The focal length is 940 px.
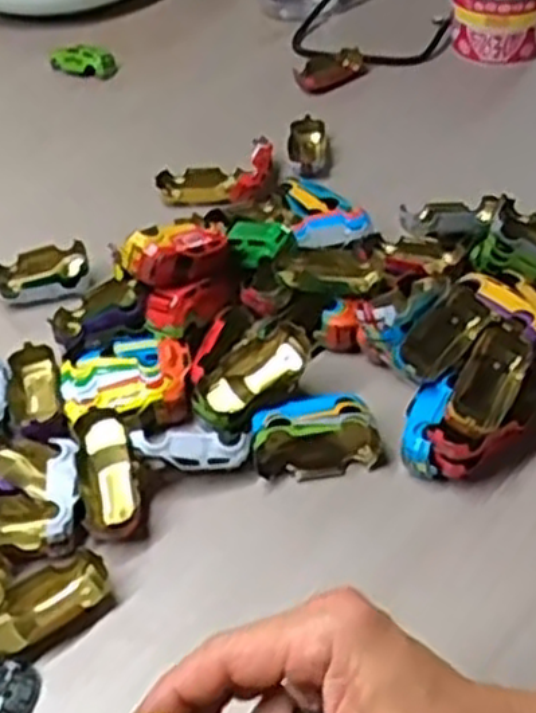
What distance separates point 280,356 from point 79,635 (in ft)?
0.597

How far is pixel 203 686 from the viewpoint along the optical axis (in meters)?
0.320

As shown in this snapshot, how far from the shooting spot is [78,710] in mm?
418

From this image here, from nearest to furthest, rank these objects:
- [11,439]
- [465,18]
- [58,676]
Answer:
[58,676]
[11,439]
[465,18]

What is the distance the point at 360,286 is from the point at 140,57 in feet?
1.347

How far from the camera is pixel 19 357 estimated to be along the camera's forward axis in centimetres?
55.2

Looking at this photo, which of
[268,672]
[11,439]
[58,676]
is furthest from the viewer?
[11,439]

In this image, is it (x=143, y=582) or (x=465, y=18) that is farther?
(x=465, y=18)

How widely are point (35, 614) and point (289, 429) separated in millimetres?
155

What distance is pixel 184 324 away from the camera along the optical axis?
0.548 meters

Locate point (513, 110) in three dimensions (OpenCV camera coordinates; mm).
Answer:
(201, -200, 765)

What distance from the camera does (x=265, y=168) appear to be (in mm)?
675

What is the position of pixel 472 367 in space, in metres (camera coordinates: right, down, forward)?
(0.109, 0.006, 0.501)

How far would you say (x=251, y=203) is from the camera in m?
0.651

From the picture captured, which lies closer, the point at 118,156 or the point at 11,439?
the point at 11,439

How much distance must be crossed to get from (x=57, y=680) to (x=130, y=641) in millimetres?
37

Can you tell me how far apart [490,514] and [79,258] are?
0.313 m

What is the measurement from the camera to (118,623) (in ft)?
1.462

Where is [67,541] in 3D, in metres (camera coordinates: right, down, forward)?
(-0.099, 0.091, 0.462)

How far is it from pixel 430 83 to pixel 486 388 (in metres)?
0.375

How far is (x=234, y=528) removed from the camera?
0.484 meters

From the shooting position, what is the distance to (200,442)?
0.486 meters
